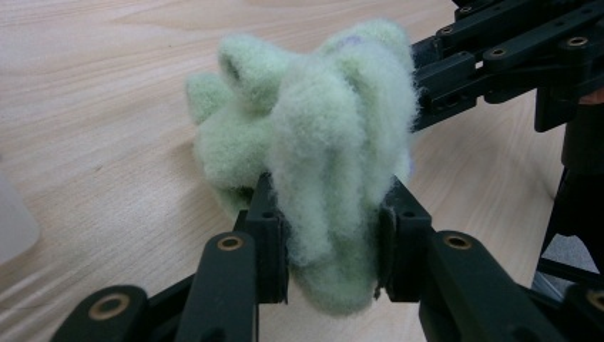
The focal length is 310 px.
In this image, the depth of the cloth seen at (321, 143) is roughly 2.8 in.
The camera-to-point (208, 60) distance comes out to 6.7 in.
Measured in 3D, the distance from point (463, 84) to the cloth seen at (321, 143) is 3.4 in.
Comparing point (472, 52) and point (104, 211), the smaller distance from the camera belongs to point (104, 211).
